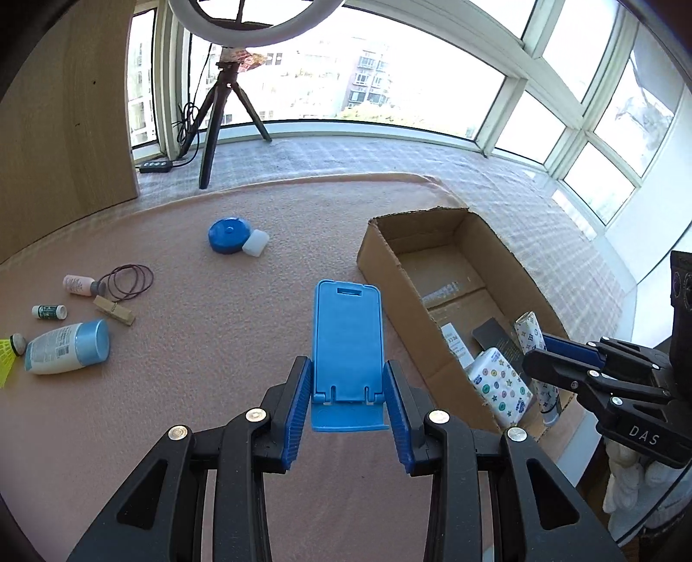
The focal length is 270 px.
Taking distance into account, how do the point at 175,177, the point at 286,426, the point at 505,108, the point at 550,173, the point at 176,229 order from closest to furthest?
1. the point at 286,426
2. the point at 176,229
3. the point at 175,177
4. the point at 505,108
5. the point at 550,173

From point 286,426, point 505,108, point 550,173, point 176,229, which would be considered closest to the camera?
point 286,426

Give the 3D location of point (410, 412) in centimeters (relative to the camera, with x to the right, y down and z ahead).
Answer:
(2.1, 4.0, 8.3)

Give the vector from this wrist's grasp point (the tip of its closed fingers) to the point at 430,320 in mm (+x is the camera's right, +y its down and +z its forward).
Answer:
(65, -15, 70)

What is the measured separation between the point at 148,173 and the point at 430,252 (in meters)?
0.48

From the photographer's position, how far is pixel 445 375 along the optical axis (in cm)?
20.0

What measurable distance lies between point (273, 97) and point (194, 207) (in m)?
0.32

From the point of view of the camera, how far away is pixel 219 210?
305 mm

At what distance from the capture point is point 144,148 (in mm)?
341

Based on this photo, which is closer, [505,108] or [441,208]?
[441,208]

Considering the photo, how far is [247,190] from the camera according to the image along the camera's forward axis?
0.34 m

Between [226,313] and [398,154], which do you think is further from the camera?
[398,154]

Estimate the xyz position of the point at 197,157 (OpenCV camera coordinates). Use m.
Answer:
(-0.268, -0.248, 0.375)

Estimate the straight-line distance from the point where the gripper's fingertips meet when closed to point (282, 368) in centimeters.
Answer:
10.5

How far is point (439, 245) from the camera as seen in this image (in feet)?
1.13

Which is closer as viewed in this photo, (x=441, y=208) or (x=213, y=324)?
(x=213, y=324)

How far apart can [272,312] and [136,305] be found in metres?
0.15

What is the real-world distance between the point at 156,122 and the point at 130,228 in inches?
9.14

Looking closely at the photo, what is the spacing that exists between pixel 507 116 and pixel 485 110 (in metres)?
0.07

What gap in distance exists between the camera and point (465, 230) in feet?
1.08

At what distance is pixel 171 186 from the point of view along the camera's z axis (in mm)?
320

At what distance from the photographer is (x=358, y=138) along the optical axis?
1.745 ft

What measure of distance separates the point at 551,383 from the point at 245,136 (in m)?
0.57

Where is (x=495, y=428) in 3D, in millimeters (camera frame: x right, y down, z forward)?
(109, 98, 155)

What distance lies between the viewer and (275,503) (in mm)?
150

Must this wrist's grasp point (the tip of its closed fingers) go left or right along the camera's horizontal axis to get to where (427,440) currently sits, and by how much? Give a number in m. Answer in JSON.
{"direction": "right", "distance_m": 0.025}

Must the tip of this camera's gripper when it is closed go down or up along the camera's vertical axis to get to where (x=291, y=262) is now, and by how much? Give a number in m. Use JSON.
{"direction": "up", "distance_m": 0.070}
